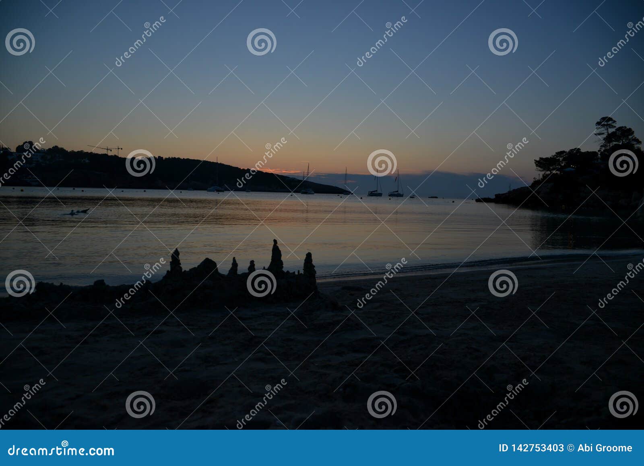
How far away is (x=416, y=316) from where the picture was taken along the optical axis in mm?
7551

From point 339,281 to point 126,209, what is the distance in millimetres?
46140

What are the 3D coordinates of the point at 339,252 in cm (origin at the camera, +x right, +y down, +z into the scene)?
(83, 90, 1908)

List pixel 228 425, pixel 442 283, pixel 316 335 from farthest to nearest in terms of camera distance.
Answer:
pixel 442 283 → pixel 316 335 → pixel 228 425

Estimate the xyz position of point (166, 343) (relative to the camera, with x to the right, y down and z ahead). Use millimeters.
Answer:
(-2241, 1582, 5926)

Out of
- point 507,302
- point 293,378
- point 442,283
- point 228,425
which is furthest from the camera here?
point 442,283

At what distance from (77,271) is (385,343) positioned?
439 inches

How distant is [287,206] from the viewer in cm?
7888

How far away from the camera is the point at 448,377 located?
15.5ft

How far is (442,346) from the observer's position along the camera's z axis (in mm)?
5816

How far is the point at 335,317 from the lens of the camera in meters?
7.36

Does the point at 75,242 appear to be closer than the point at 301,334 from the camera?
No

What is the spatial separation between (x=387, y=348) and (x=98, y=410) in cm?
356

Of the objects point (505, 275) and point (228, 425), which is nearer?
point (228, 425)

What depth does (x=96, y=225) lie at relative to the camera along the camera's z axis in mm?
28156

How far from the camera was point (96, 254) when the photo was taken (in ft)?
54.1

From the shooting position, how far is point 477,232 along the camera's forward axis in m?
31.5

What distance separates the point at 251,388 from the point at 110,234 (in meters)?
21.8

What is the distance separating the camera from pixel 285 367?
16.8 feet

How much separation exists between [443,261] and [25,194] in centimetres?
8727

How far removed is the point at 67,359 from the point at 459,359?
16.4ft

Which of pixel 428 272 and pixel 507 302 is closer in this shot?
pixel 507 302

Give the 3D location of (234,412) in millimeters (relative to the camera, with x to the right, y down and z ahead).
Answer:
(-855, 1743, 4008)
